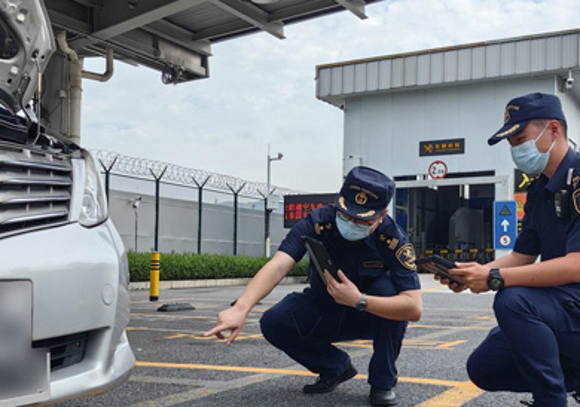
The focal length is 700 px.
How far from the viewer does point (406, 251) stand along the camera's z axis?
3.41 metres

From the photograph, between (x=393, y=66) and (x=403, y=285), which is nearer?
(x=403, y=285)

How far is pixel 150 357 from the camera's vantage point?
16.0 ft

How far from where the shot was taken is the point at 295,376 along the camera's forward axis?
410 centimetres

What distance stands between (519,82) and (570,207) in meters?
22.9

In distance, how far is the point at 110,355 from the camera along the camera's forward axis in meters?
2.51

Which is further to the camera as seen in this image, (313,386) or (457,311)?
(457,311)

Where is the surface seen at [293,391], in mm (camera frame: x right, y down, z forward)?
(18, 979, 3646)

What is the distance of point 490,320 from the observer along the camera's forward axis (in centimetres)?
857

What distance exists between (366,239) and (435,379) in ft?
3.72

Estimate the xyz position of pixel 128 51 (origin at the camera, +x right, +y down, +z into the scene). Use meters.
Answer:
(-2.65, -2.50, 11.46)

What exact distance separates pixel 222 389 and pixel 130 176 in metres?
14.6

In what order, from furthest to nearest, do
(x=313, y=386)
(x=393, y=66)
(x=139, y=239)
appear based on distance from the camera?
(x=393, y=66) > (x=139, y=239) > (x=313, y=386)

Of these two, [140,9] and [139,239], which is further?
[139,239]

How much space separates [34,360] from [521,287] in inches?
72.4

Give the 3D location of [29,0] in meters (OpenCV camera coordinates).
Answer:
(-1.20, -0.93, 3.20)

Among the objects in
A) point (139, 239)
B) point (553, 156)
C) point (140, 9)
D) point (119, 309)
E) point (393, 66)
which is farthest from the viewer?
point (393, 66)

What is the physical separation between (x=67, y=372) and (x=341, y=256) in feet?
5.27

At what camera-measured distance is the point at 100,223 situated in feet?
8.55

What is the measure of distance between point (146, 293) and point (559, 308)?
11.9 metres

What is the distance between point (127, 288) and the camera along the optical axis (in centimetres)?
264

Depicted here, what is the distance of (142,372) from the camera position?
4.20 m

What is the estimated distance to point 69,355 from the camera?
7.82 feet
